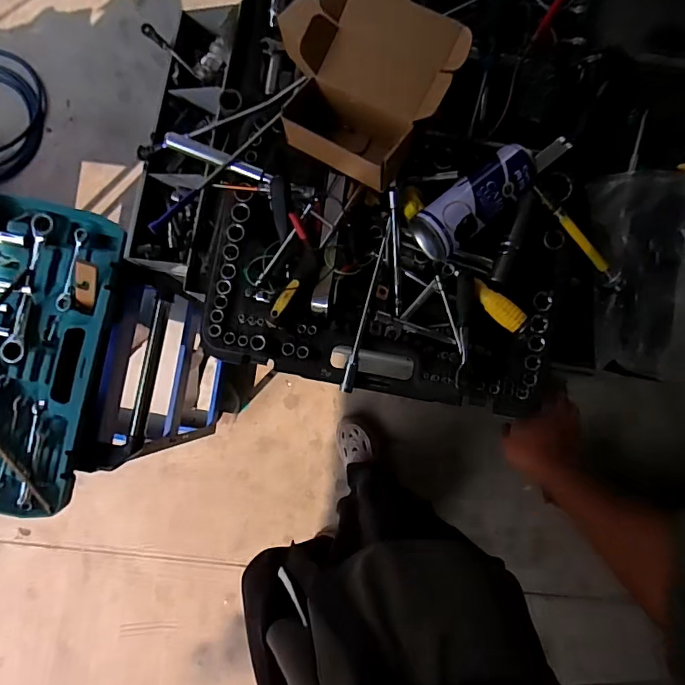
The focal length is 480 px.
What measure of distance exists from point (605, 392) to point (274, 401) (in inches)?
38.54

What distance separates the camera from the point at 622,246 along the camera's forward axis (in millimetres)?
658

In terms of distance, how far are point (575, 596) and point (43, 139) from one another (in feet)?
6.679

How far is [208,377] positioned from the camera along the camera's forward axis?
138.6 cm

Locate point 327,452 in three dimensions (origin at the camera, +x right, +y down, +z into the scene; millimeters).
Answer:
(-44, 332, 1434)

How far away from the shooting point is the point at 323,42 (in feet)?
1.842

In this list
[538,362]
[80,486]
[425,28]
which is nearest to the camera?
[425,28]

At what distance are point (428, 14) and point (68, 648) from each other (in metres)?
1.742

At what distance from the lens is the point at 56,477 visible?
712mm

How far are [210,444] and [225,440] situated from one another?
1.77 inches

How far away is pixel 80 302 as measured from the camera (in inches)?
29.46

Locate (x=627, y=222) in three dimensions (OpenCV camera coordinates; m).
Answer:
(0.392, -0.163, 0.664)

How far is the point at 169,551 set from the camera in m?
1.411

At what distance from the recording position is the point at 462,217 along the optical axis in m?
0.563

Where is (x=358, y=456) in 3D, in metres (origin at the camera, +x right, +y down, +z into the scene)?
(0.045, 0.330, 1.370)

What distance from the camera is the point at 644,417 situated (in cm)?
132.7

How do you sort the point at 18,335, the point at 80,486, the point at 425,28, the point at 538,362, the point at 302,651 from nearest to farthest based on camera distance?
the point at 302,651, the point at 425,28, the point at 538,362, the point at 18,335, the point at 80,486

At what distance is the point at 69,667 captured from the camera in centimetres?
136.8

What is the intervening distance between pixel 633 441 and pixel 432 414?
1.918 feet

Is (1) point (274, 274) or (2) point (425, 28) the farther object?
(1) point (274, 274)

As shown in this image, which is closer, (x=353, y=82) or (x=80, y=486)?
(x=353, y=82)

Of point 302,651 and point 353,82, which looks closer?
point 302,651

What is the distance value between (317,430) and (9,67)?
4.691 feet
